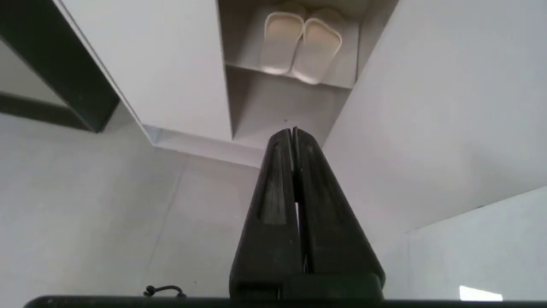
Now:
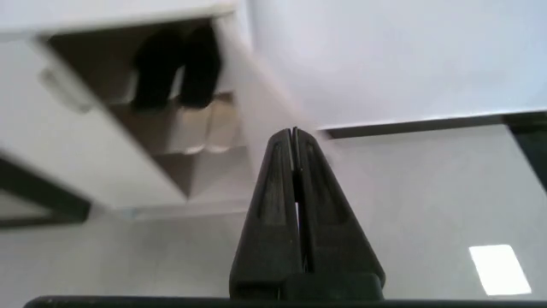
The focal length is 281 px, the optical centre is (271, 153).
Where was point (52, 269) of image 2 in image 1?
[53, 174]
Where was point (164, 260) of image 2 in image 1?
[181, 197]
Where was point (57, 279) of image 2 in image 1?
[57, 187]
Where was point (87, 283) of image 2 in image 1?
[88, 200]
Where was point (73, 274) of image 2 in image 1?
[76, 186]
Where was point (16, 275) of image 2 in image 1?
[13, 171]
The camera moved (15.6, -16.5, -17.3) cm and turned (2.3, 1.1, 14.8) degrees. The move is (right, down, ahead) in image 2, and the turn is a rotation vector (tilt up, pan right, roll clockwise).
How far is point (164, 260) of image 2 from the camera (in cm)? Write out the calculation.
Match in image 1: (181, 197)
Lens distortion: small
Corrected for the turn = (181, 197) rotated by (-2.3, -1.1, -14.8) degrees = (190, 231)
Disparity in y = 231 - 260 = -29 px
Pixels from centre = 231 - 153 = 78 px
Depth = (focal length · move down - pixels from centre · move ahead) / disparity = (281 · (-16.5) - 78 · (-17.3)) / (-29) = (-4636.5 - (-1349.4)) / (-29) = -3287.1 / (-29) = 113.3 cm
